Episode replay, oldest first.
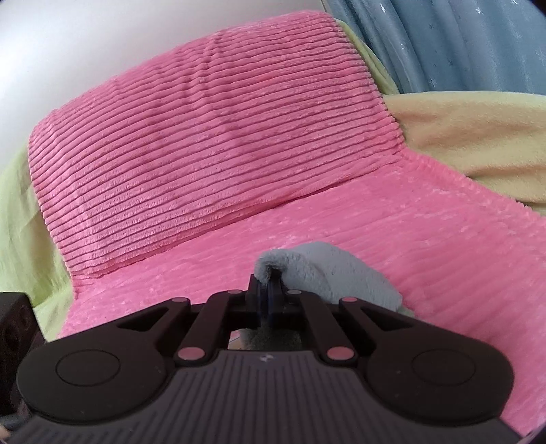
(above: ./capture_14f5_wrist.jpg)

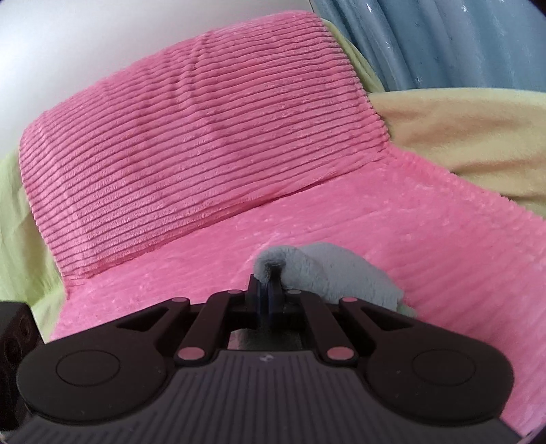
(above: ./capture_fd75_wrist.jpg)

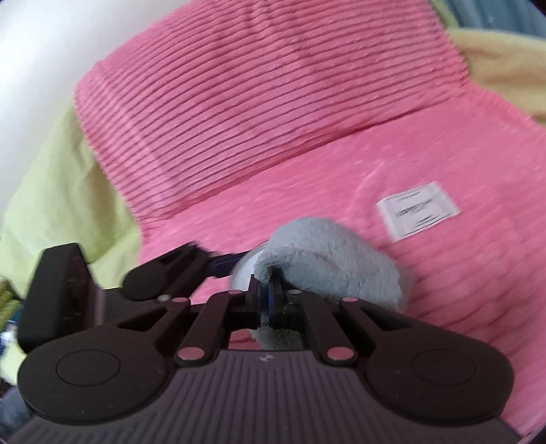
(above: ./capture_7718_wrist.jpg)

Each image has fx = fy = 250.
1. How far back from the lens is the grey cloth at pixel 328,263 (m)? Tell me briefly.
Estimated at 0.133 m.
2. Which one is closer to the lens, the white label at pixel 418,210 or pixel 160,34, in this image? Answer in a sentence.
I'd say the white label at pixel 418,210.
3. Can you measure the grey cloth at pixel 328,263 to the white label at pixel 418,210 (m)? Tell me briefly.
Around 0.196 m.
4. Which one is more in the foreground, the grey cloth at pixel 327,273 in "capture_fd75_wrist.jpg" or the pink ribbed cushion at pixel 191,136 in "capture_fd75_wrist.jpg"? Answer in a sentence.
It's the grey cloth.
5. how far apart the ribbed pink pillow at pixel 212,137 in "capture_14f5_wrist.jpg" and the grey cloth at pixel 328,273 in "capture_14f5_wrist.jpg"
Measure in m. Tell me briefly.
Around 0.423 m.
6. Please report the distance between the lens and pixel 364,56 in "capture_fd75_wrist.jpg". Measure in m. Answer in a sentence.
Pixel 364,56 in "capture_fd75_wrist.jpg" sits about 0.585 m away.
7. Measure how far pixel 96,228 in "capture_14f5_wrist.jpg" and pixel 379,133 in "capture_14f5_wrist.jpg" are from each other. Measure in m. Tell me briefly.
approx 0.684 m
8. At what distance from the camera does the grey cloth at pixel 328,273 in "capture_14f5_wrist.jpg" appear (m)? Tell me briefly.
Roughly 0.136 m from the viewpoint.
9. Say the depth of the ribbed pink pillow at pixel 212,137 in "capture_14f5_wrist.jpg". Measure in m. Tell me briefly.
Roughly 0.484 m.
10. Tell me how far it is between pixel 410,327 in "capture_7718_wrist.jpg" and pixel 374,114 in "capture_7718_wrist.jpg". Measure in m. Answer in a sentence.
That's roughly 0.482 m.
